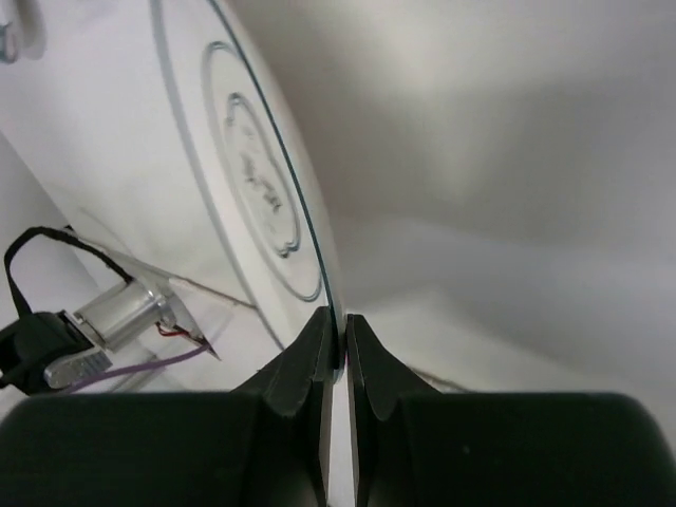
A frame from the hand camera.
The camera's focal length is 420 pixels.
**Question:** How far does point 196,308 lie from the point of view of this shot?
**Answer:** It's about 43.6 centimetres away.

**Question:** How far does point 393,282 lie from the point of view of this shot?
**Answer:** It's about 21.4 centimetres away.

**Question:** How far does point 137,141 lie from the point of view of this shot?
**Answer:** It's about 31.6 centimetres away.

